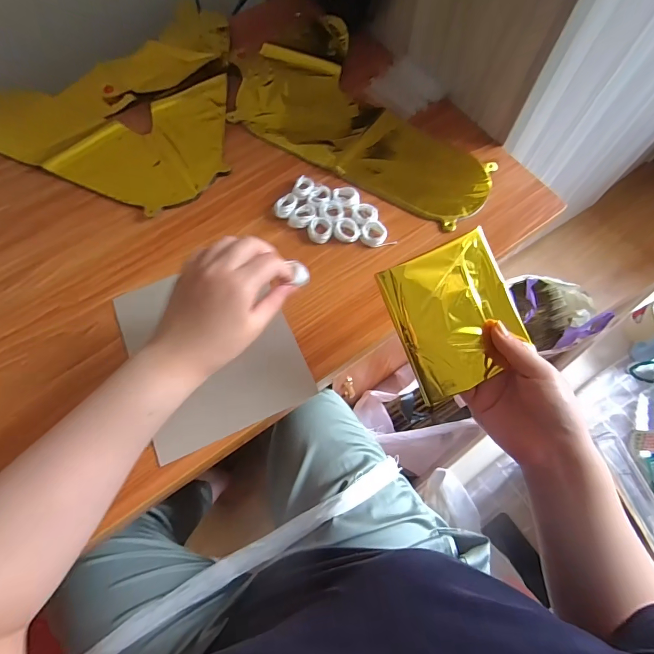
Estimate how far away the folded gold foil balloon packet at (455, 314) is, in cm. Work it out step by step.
Edge pixels: (426, 252), (483, 381)
Actual size ≈ 12.4 cm
Size in the image = √((483 - 426)² + (381 - 252)²) = 141 px
Focal length ≈ 380 px
Distance = focal length · actual size / size in the image = 380 · 12.4 / 141 = 33.4 cm
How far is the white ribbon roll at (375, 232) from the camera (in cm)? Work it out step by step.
Edge pixels: (360, 234), (388, 234)
Actual size ≈ 3.2 cm
Size in the image = 388 - 360 = 28 px
Distance = focal length · actual size / size in the image = 380 · 3.2 / 28 = 43.4 cm
